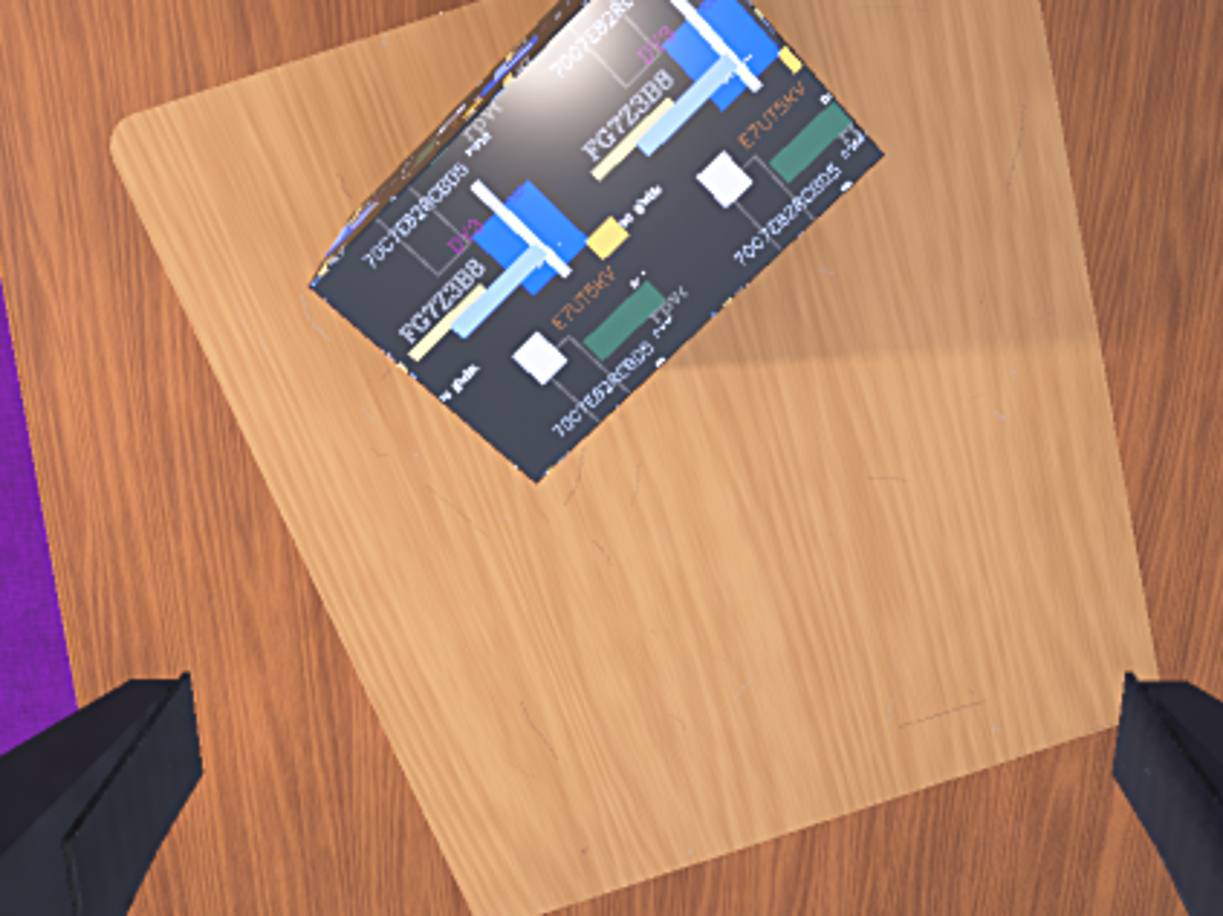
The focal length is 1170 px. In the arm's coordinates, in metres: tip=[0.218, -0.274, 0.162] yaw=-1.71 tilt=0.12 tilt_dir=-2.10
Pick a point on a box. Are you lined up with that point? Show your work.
Box: at (594, 200)
Going straight down, the gripper lands at: (572, 262)
Gap right in the image ≈ 0.005 m
Gap up in the image ≈ 0.015 m
Image right, in the arm's axes = (cos(yaw), sin(yaw)) = (cos(-1.71), sin(-1.71)) = (-0.139, -0.990)
Image up, in the arm's axes = (-sin(yaw), cos(yaw)) = (0.990, -0.139)
Move = gap right × image right + gap up × image up = 0.005 × (-0.139, -0.990) + 0.015 × (0.990, -0.139) = (0.014, -0.007) m
Goal = tip + move = (0.218, -0.274) + (0.014, -0.007) = (0.232, -0.281) m
Length of the move = √(0.014² + (-0.007)²) = 0.016 m
Lined up (within 0.02 m)? 0.016 < 0.02, so yes
